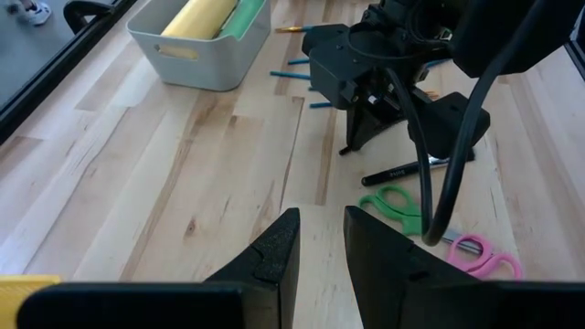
Measured sideways from the fingers, the position of the grey bin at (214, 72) is 0.113m left.
Depth-wise, along the approach, the grey bin lies in front of the fingers by 0.295m.
Aligning the fingers with the grey bin, as seen in the wrist camera, takes a vertical move of 0.041m up.
